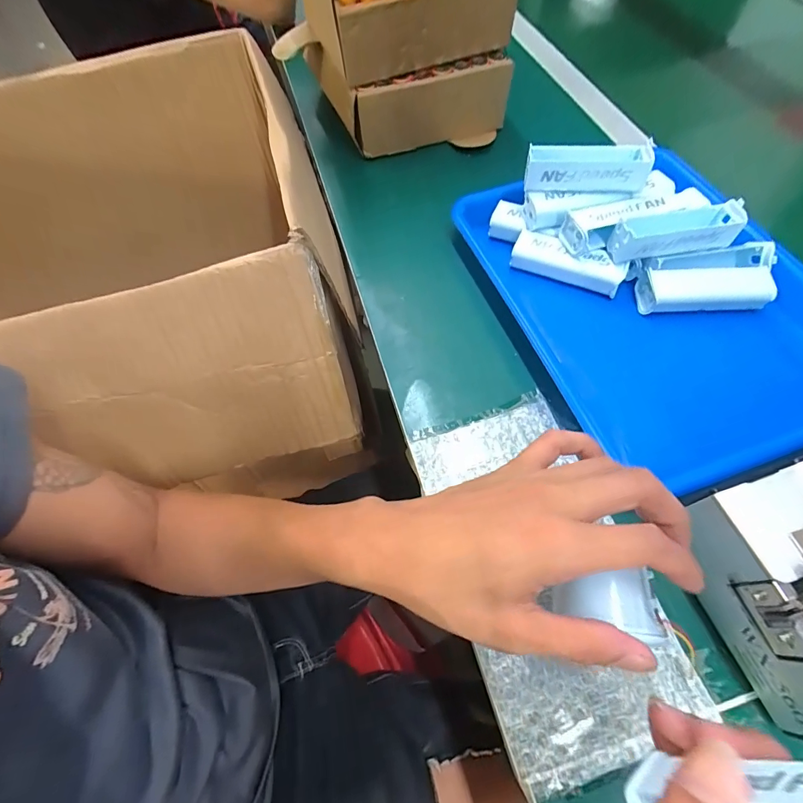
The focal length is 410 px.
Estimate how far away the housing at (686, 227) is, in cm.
35.4
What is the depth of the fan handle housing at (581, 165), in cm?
36.4
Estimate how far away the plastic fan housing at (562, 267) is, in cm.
38.5
